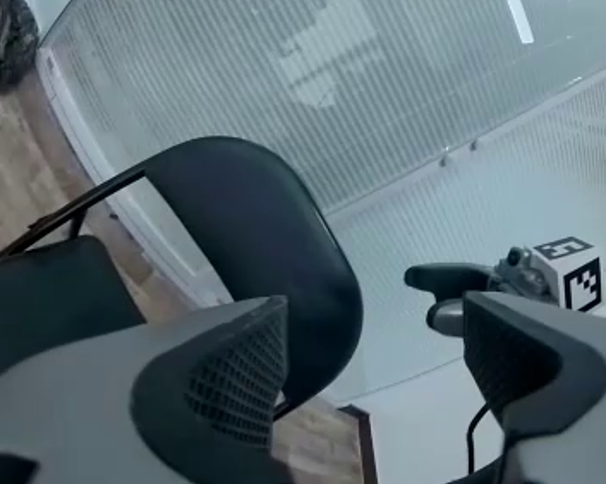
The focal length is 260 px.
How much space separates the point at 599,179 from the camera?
1.834 ft

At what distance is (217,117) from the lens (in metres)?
0.710

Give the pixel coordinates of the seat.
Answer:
[11, 316]

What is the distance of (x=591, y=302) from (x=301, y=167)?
71.9cm

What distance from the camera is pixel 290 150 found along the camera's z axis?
28.58 inches

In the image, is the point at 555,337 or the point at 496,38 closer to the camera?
the point at 555,337

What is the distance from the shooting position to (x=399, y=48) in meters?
0.514

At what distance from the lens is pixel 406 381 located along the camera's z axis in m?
1.339

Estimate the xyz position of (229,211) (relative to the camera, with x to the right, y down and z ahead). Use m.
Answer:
(-0.106, -0.040, 0.383)

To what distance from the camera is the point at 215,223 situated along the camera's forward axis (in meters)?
0.387

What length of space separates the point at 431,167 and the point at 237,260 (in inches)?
23.03

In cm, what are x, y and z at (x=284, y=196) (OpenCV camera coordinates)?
(-2.9, -6.5, 38.3)

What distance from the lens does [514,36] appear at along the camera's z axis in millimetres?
405

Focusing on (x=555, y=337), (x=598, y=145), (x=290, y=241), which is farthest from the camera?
(x=598, y=145)

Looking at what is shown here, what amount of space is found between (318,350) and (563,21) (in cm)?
109.7

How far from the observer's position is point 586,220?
66.3 centimetres

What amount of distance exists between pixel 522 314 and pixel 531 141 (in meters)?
0.869

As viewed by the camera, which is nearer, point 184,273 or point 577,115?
point 577,115
